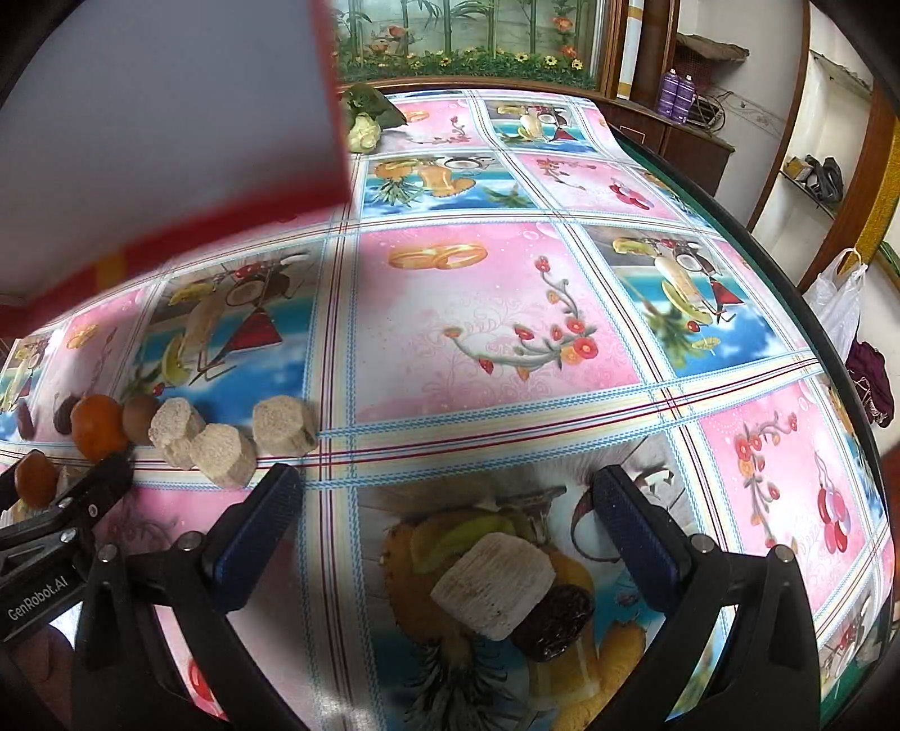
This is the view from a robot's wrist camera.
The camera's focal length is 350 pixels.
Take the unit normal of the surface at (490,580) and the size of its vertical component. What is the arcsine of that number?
83 deg.
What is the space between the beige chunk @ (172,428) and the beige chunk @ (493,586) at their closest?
0.102 metres.
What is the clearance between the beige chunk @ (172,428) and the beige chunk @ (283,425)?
0.027 metres.
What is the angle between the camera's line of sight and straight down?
36 deg.
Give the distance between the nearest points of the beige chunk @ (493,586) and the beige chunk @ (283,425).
0.065 metres.
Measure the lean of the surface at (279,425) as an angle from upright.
82 deg.
